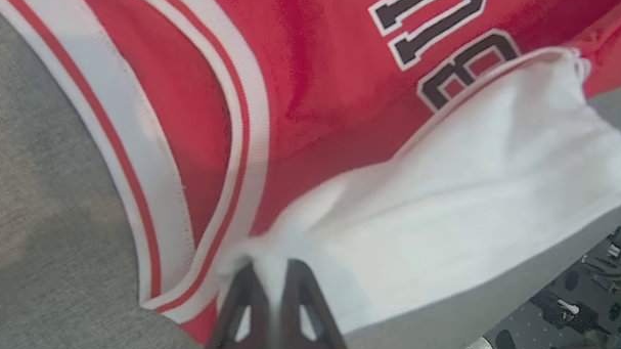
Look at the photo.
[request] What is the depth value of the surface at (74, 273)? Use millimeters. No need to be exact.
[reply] Along the camera's viewing axis, the surface at (74, 273) is 174 mm out.
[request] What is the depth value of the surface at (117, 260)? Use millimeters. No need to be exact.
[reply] Along the camera's viewing axis, the surface at (117, 260) is 182 mm out.
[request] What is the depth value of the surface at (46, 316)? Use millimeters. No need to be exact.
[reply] Along the camera's viewing axis, the surface at (46, 316) is 170 mm out.
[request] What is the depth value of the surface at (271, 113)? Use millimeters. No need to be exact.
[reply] Along the camera's viewing axis, the surface at (271, 113) is 205 mm out.
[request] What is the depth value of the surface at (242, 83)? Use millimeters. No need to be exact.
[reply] Along the camera's viewing axis, the surface at (242, 83) is 197 mm out.
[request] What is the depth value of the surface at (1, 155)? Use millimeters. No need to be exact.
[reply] Along the camera's viewing axis, the surface at (1, 155) is 160 mm out.
